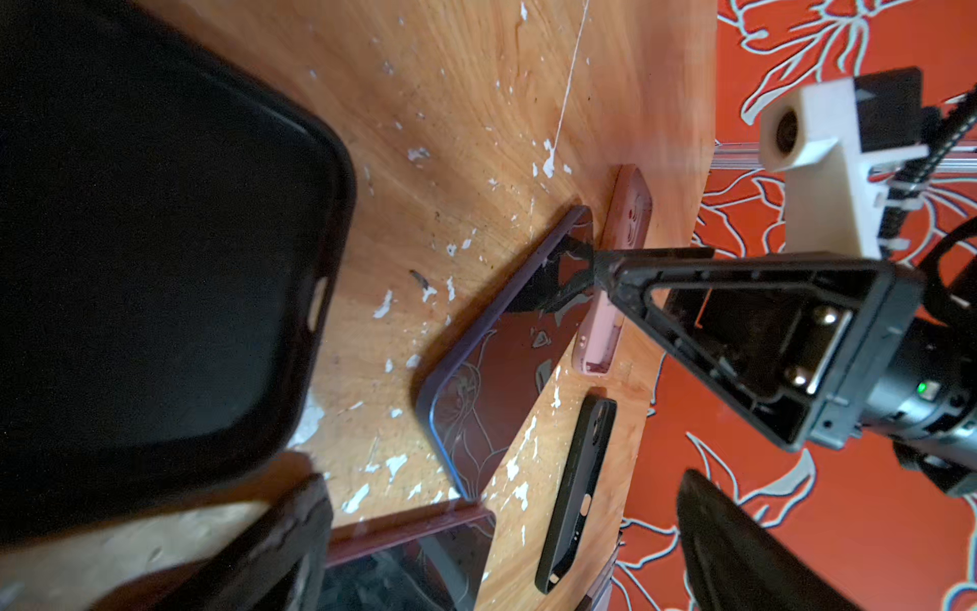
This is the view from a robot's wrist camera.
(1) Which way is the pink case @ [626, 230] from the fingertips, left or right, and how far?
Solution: right: 10.7 centimeters
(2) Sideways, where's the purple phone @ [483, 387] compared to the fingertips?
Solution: left: 0.4 centimeters
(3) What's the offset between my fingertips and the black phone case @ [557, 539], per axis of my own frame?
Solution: right: 5.2 centimeters, down: 20.1 centimeters and forward: 10.1 centimeters
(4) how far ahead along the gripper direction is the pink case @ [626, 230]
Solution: around 20.5 centimeters
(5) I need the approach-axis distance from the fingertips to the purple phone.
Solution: around 4.9 centimeters
